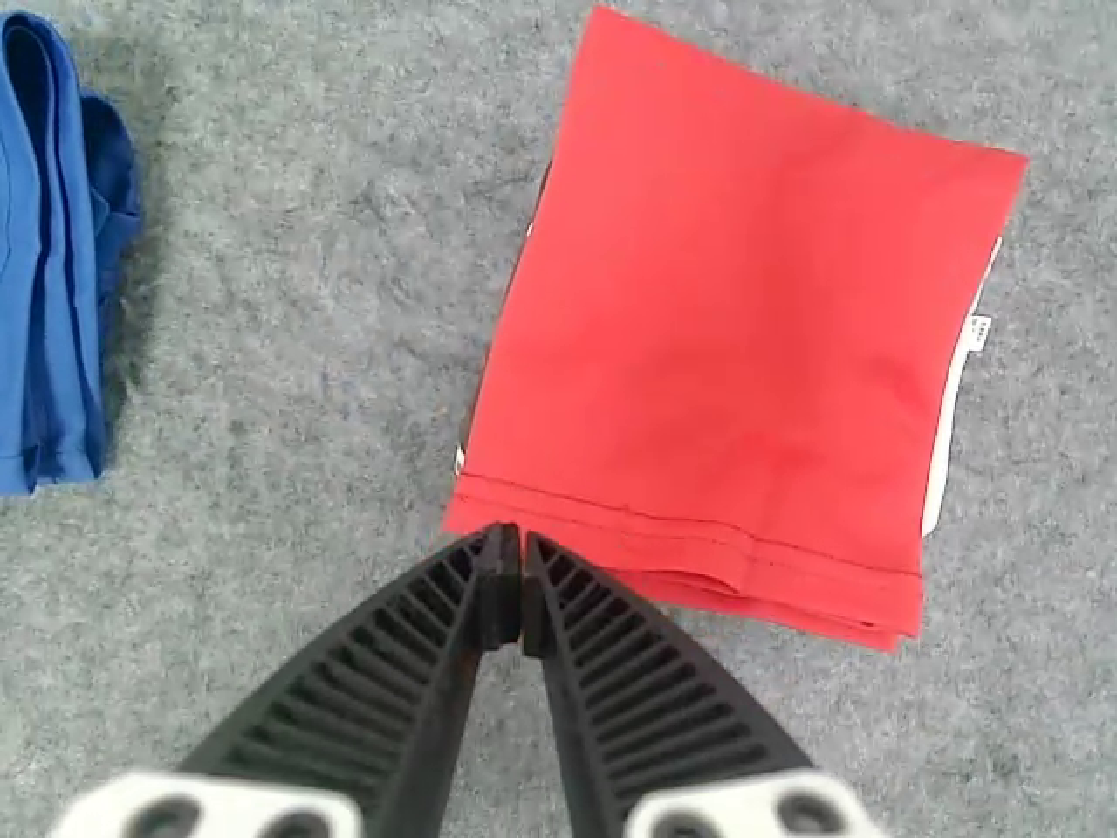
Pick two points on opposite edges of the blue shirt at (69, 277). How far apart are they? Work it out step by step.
Actual size ≈ 13.3 cm
Endpoints: (69, 58), (69, 480)
Apparent size = 480 - 58 = 422 px
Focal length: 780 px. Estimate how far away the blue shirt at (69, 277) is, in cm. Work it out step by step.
Distance from the camera = focal length × actual size / apparent size = 780 × 13.3 / 422 = 24.6 cm
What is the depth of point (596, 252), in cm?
24.3
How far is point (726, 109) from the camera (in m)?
0.250
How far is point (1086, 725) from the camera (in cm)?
34.5
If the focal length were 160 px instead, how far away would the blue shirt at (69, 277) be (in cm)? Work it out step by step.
Distance from the camera = focal length × actual size / apparent size = 160 × 13.3 / 422 = 5.0 cm
